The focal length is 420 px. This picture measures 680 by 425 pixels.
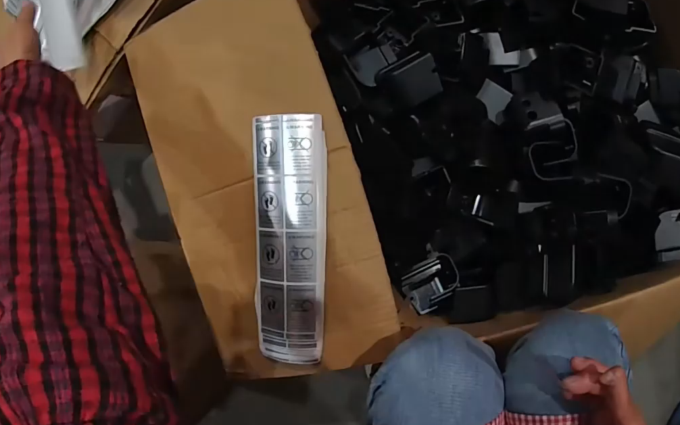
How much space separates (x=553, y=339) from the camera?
338 mm

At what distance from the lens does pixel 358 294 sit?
485 millimetres

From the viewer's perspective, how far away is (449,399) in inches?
12.98

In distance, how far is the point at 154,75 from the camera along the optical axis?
0.49 metres

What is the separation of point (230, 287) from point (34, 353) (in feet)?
1.22

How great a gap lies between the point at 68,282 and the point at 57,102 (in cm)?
17.0

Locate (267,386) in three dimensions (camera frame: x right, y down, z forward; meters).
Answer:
(-0.138, 0.355, 0.786)

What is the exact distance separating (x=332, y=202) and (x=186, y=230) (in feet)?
0.65

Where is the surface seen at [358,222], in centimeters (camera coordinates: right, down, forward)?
(2.1, 1.2, 48.4)

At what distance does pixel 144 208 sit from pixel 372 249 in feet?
1.77

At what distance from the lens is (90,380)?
0.14 m

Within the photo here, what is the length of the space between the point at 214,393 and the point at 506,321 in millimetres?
541

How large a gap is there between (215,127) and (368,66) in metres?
0.24

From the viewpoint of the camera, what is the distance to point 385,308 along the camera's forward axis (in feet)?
1.57

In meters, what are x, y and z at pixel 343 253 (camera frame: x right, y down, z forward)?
(0.004, 0.048, 0.491)

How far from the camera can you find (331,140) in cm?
47.4

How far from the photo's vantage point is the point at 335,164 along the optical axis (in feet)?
1.57

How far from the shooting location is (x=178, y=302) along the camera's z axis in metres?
0.57
